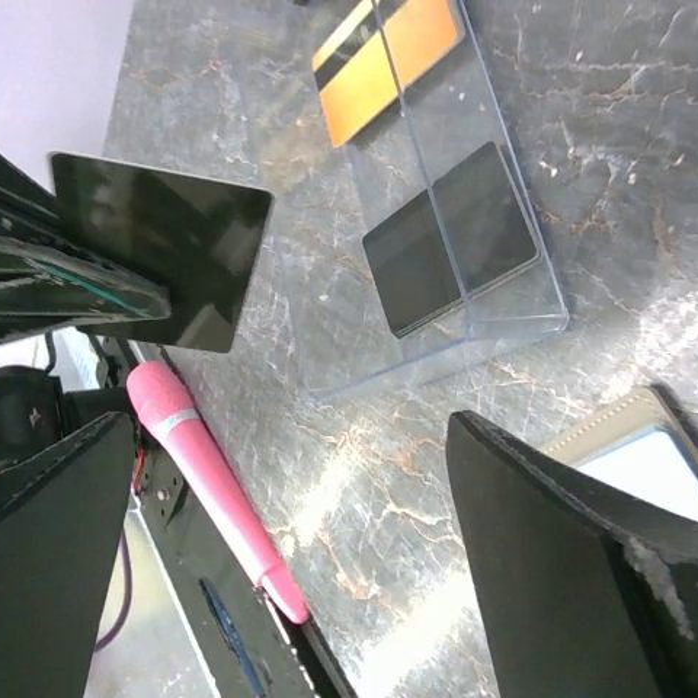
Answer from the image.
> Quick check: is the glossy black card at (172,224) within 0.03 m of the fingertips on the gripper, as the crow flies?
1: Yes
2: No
2
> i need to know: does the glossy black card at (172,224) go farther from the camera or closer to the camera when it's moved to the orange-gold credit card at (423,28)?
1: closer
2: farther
2
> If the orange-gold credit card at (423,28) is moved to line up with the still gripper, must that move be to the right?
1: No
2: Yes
1
